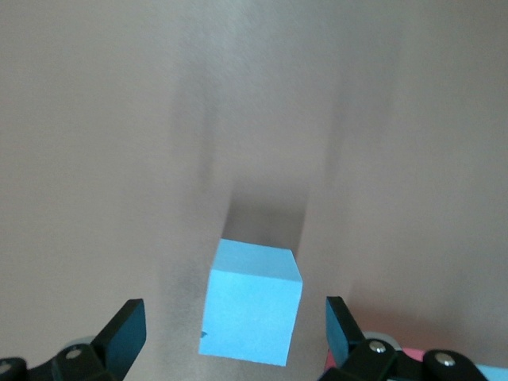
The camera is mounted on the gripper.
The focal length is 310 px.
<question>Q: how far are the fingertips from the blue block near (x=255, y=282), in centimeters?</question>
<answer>3.4cm</answer>
